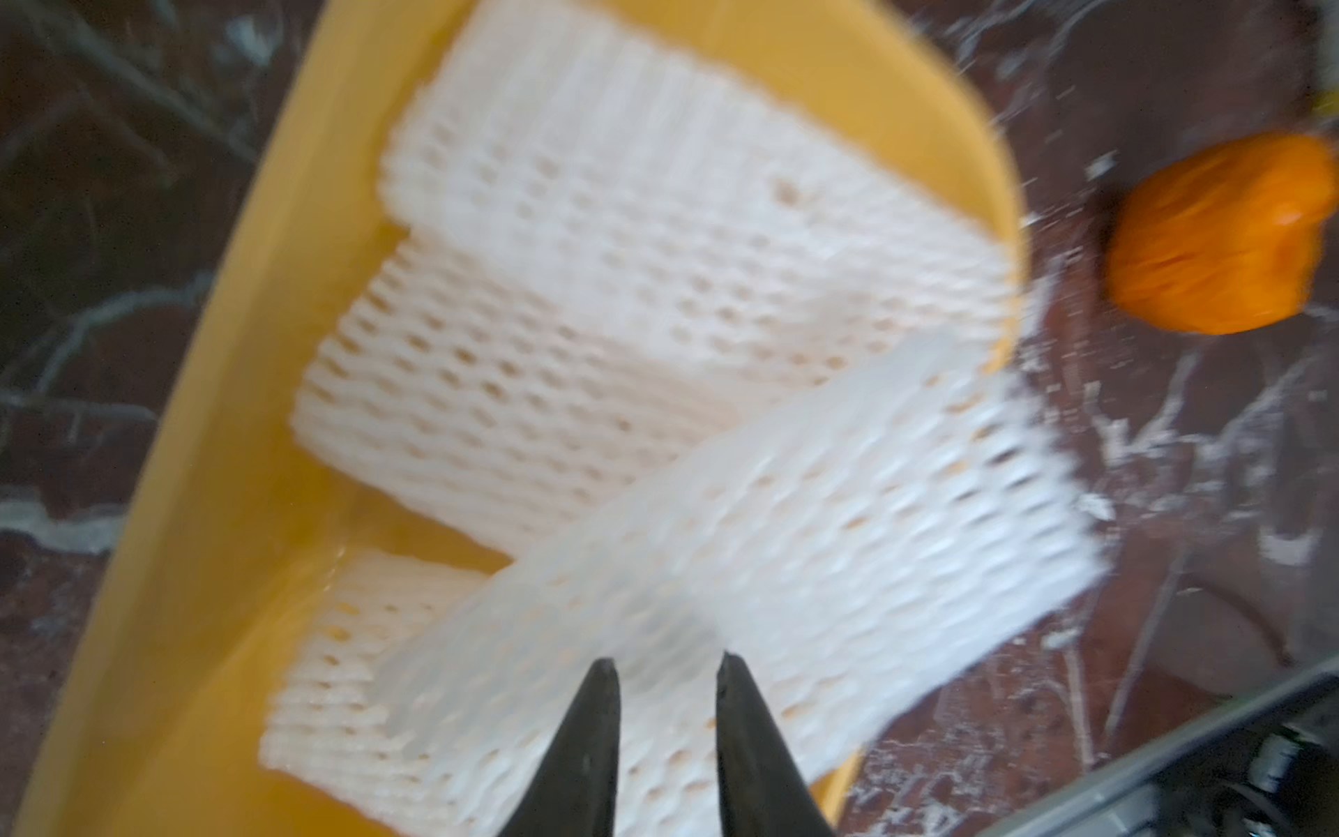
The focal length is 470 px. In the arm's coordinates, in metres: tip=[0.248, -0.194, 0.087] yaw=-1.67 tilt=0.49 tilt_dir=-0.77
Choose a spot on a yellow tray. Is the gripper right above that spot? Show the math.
Yellow tray: pixel (886, 91)
Where the gripper would land: (666, 681)
Error right in the picture ≈ 0.063 m
Error up in the picture ≈ 0.123 m
Picture right, in the arm's axes = (cos(yaw), sin(yaw)) = (cos(-1.67), sin(-1.67)) = (-0.099, -0.995)
Picture up, in the arm's axes = (-sin(yaw), cos(yaw)) = (0.995, -0.099)
Move = error right * picture right + error up * picture up = 0.063 * (-0.099, -0.995) + 0.123 * (0.995, -0.099) = (0.116, -0.075) m
New position = tip + move = (0.248, -0.194) + (0.116, -0.075) = (0.364, -0.269) m
Length of the move = sqrt(0.116^2 + (-0.075)^2) = 0.138 m
Lined up (within 0.02 m)? 0.138 >= 0.02, so no
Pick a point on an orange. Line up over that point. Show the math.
Orange: pixel (1215, 239)
Where the gripper would land: (666, 681)
Error right in the picture ≈ 0.245 m
Error up in the picture ≈ 0.108 m
Picture right, in the arm's axes = (cos(yaw), sin(yaw)) = (cos(-1.67), sin(-1.67)) = (-0.099, -0.995)
Picture up, in the arm's axes = (-sin(yaw), cos(yaw)) = (0.995, -0.099)
Move = error right * picture right + error up * picture up = 0.245 * (-0.099, -0.995) + 0.108 * (0.995, -0.099) = (0.083, -0.254) m
New position = tip + move = (0.248, -0.194) + (0.083, -0.254) = (0.331, -0.448) m
Length of the move = sqrt(0.083^2 + (-0.254)^2) = 0.267 m
Already lined up (within 0.02 m)? 0.267 >= 0.02, so no
